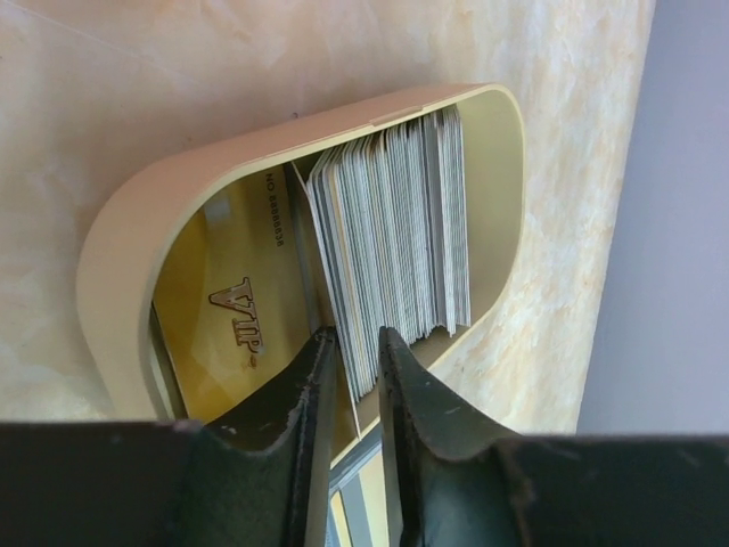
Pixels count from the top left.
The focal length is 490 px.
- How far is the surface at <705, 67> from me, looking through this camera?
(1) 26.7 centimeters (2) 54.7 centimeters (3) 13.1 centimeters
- 2
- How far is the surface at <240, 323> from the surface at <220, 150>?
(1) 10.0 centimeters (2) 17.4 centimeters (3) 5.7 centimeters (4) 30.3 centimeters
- 3
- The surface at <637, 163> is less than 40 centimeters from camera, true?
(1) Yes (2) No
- 2
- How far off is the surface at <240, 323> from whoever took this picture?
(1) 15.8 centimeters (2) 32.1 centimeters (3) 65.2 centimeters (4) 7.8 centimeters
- 1
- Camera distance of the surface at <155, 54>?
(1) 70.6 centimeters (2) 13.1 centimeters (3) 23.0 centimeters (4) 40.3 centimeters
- 2
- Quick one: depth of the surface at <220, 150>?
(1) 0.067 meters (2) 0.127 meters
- 2
